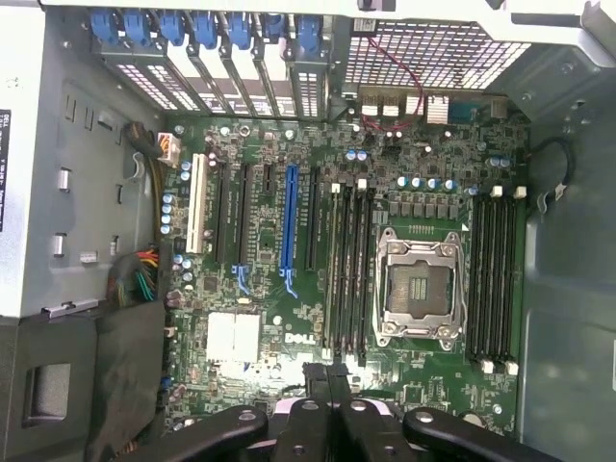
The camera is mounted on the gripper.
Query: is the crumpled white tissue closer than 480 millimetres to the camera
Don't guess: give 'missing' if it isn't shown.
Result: missing
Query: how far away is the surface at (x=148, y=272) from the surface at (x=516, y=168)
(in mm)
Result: 327 millimetres
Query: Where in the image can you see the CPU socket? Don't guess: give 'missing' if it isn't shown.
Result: (x=416, y=285)
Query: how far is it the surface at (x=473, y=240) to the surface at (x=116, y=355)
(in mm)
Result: 290 millimetres
